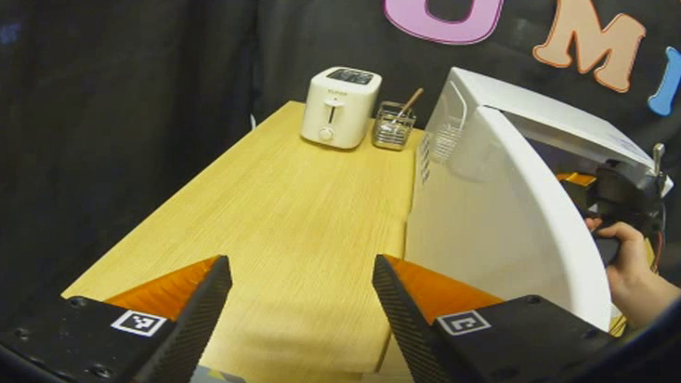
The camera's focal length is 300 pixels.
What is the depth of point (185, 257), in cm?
30.8
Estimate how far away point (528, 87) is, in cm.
54.7
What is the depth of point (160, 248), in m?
0.311
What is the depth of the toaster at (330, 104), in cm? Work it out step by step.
True size ≈ 12.6 cm
Endpoints: (305, 98), (370, 115)
Size in pixels = √((370 − 305)² + (115 − 98)²) = 67 px
Depth = focal length × true size ÷ size in pixels = 300 × 12.6 ÷ 67 = 56.4 cm
